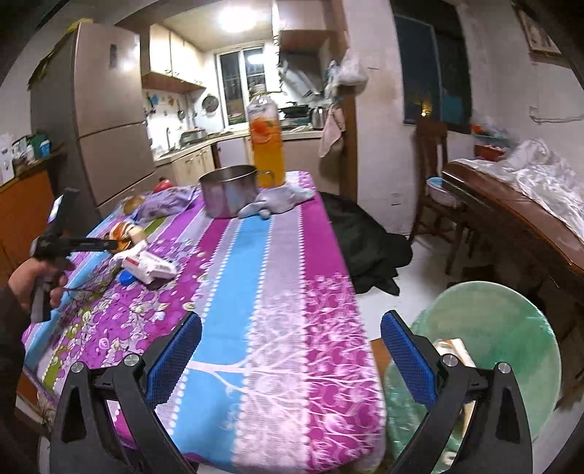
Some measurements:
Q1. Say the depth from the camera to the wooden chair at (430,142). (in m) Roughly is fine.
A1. Approximately 1.21 meters.

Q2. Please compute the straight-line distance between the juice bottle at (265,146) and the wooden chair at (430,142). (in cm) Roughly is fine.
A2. I get 131 centimeters.

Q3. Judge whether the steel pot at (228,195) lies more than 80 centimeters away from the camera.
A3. No.

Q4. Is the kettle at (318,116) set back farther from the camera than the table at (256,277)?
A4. Yes.

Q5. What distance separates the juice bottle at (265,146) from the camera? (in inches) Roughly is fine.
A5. It's roughly 22 inches from the lens.

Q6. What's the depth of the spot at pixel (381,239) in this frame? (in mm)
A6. Around 1415 millimeters.

